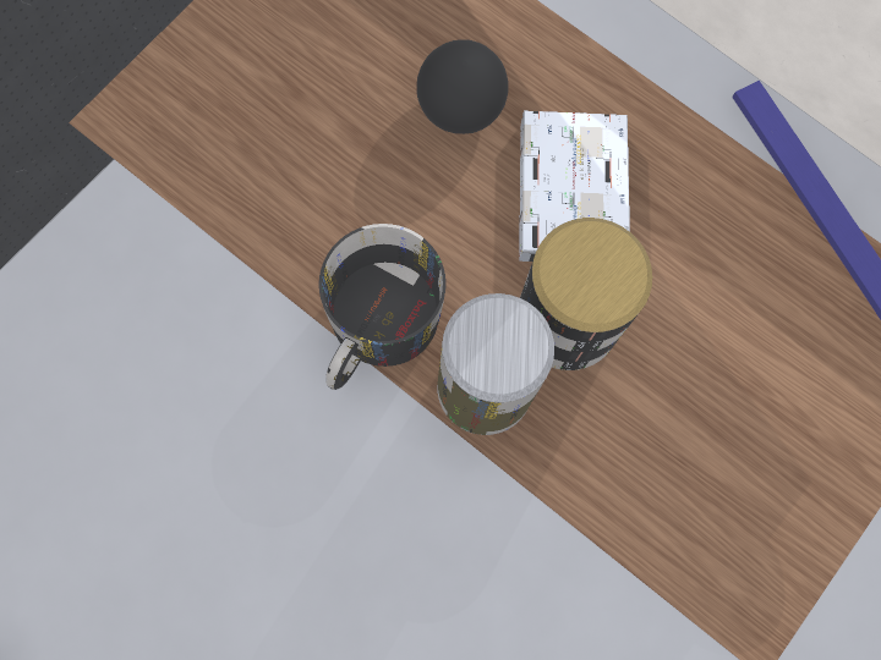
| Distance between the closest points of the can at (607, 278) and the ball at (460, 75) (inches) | 4 |
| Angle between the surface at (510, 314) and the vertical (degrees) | 90 |
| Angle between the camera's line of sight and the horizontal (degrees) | 74 |
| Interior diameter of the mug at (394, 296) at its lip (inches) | 3 |
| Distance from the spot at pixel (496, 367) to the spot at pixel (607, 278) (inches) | 4 |
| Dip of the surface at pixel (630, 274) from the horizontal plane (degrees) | 0 |
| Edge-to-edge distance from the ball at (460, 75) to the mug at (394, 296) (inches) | 4 |
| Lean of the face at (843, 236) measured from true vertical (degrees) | 90 |
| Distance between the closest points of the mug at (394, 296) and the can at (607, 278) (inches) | 2 |
